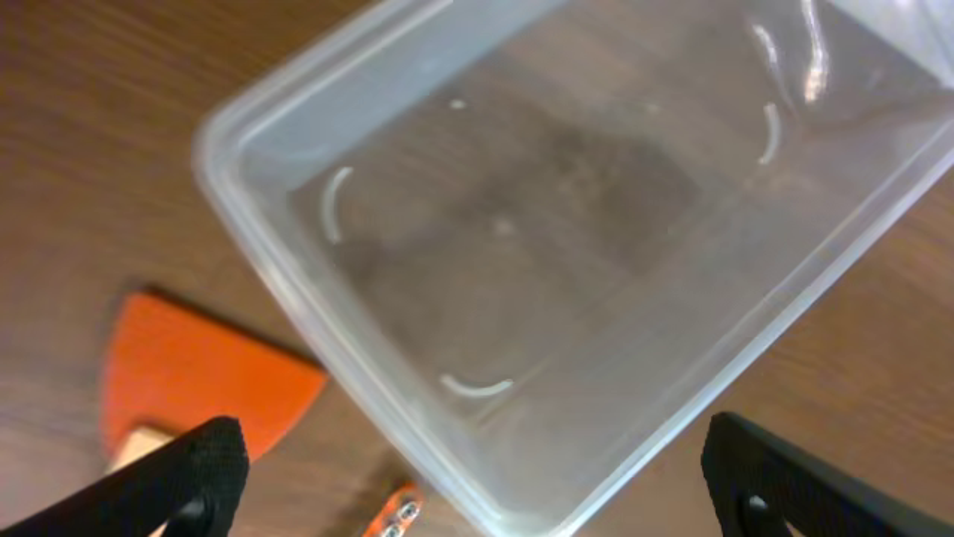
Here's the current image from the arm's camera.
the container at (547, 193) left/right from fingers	4 cm right.
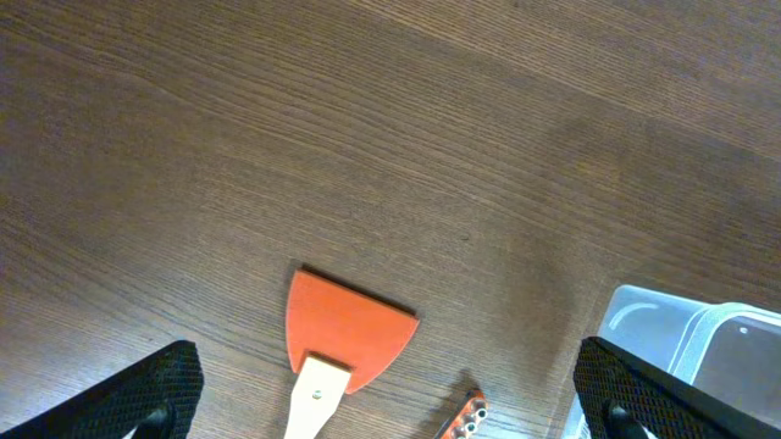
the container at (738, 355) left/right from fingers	27 cm right.
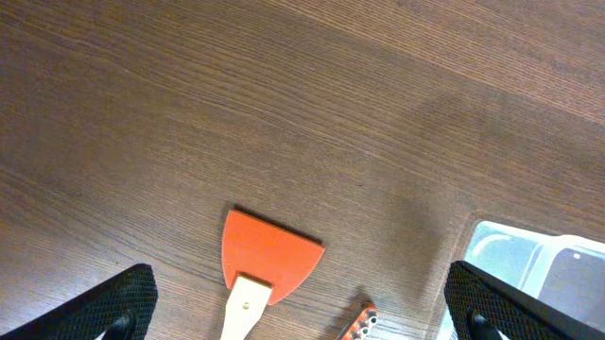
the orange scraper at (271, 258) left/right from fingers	3 cm left.
